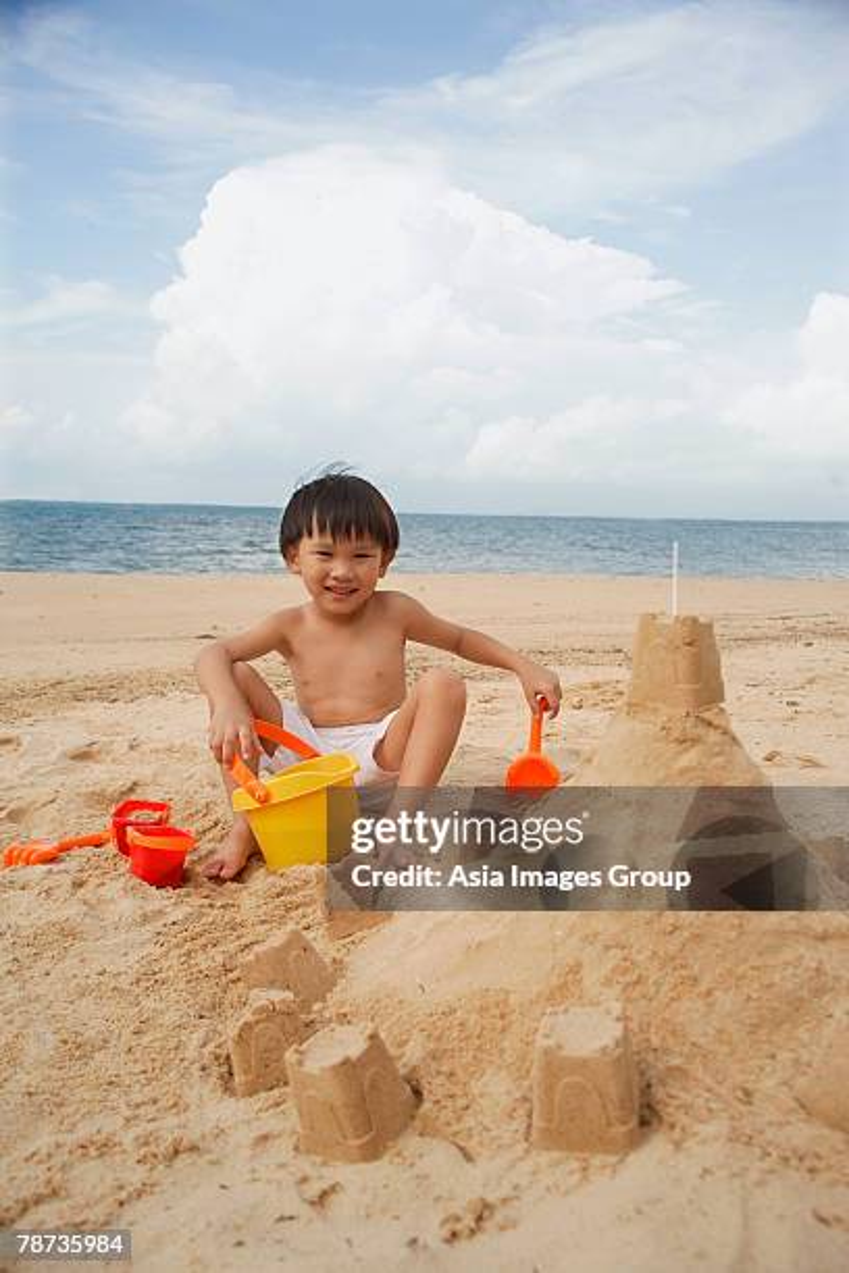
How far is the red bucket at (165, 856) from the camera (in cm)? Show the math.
Edges: (127, 843), (196, 843)
Physical size ~ 16.9 cm
Size in the image = 196 - 127 = 69 px
Focal length ~ 1060 px
Distance = focal length * physical size / size in the image = 1060 * 16.9 / 69 = 259.6 cm
